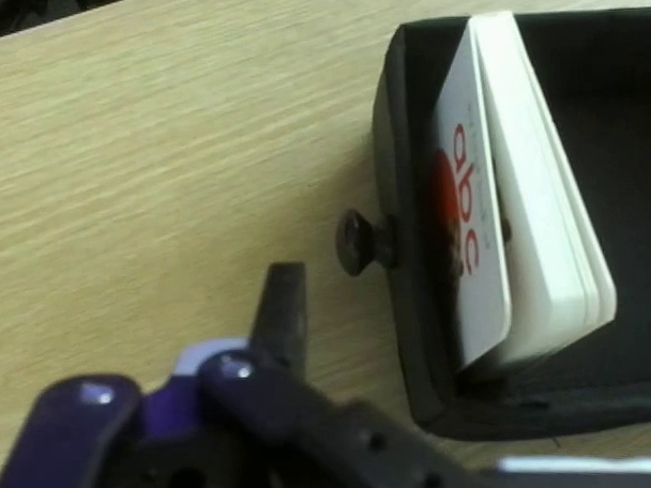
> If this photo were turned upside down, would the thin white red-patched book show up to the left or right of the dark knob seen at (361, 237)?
Left.
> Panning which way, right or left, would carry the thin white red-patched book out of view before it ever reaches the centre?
Left.
